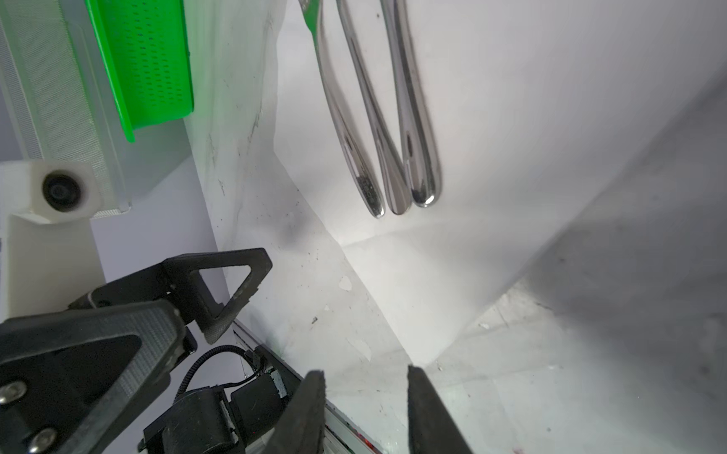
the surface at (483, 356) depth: 5.0 inches.
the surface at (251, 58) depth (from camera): 9.6 inches.
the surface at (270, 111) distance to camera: 9.4 inches.
